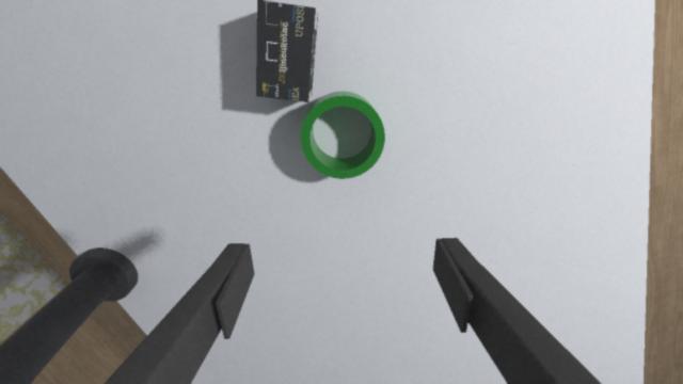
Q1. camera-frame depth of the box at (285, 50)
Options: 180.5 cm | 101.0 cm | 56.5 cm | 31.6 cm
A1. 31.6 cm

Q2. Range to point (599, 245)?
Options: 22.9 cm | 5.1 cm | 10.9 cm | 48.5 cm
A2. 48.5 cm

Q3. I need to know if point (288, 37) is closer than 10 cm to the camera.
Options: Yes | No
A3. No

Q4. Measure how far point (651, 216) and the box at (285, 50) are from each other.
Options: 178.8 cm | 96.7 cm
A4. 178.8 cm

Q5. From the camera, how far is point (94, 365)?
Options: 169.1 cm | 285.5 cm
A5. 169.1 cm

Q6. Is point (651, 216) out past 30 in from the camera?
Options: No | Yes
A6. Yes

